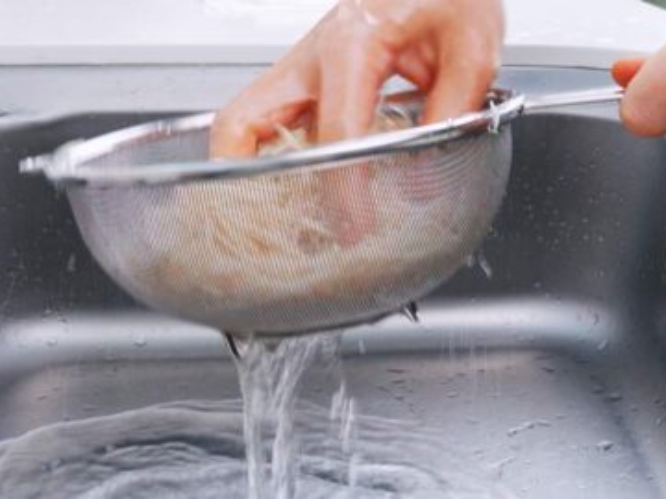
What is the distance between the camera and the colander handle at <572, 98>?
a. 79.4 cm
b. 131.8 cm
a.
